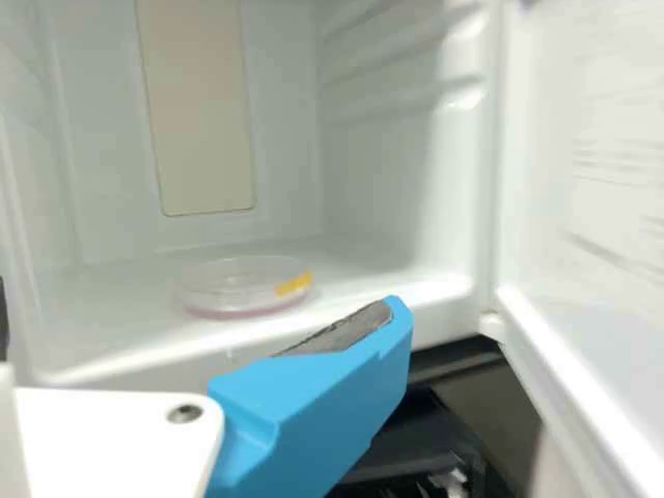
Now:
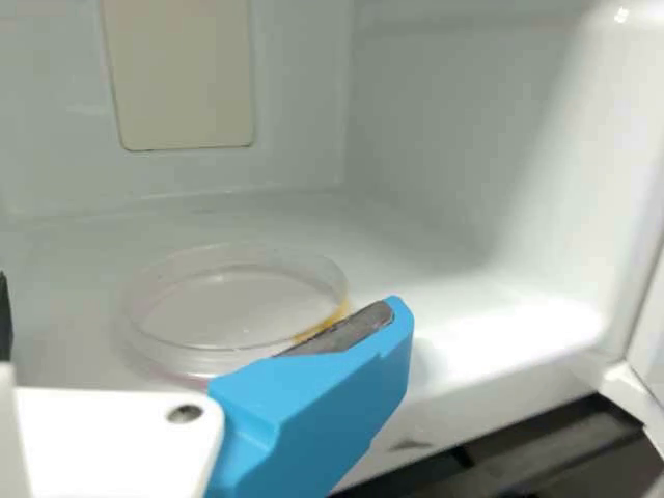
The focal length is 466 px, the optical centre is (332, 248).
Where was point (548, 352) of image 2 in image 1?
[434, 300]
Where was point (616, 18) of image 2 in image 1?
[450, 105]
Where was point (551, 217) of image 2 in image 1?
[439, 224]
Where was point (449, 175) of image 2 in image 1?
[386, 211]
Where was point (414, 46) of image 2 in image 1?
[358, 130]
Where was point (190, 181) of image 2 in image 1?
[210, 235]
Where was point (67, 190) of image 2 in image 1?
[126, 245]
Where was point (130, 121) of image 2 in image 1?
[169, 195]
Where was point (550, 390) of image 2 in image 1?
[440, 326]
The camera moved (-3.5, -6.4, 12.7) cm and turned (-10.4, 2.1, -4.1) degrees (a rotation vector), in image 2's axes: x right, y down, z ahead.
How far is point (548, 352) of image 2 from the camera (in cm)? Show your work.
Same point in image 1: (434, 300)
Lens distortion: small
Corrected for the turn = (434, 300) rotated by (10.4, -2.1, 4.1) degrees = (415, 222)
Parallax in x = 415 - 548 = -133 px
Pixels from centre = 415 - 332 = 83 px
Depth = (focal length * move right - pixels from centre * move ahead) / parallax = (466 * (-3.5) - 83 * 12.7) / (-133) = (-1631 - 1054.1) / (-133) = -2685.1 / (-133) = 20.2 cm
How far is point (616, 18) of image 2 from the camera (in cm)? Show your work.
Same point in image 1: (450, 105)
Lens distortion: small
Corrected for the turn = (450, 105) rotated by (10.4, -2.1, 4.1) degrees = (454, 17)
Parallax in x = 454 - 616 = -162 px
Pixels from centre = 454 - 332 = 122 px
Depth = (focal length * move right - pixels from centre * move ahead) / parallax = (466 * (-3.5) - 122 * 12.7) / (-162) = (-1631 - 1549.4) / (-162) = -3180.4 / (-162) = 19.6 cm
